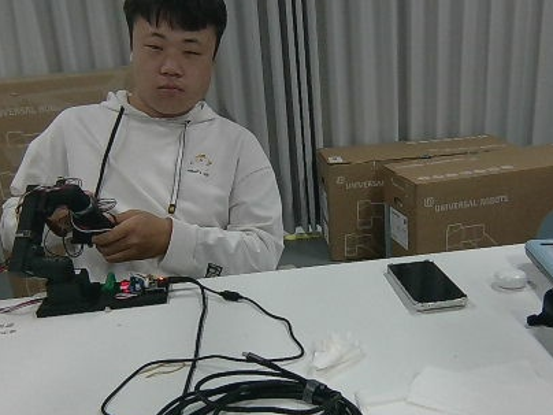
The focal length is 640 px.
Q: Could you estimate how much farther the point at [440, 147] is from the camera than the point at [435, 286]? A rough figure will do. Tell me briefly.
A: Just about 2.2 m.
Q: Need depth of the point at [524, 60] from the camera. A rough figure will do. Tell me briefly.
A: Roughly 3.3 m from the viewpoint.
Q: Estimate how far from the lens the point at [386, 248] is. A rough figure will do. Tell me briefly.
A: Roughly 3.0 m from the viewpoint.
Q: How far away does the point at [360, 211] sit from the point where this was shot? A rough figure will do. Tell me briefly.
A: Close to 3.0 m.
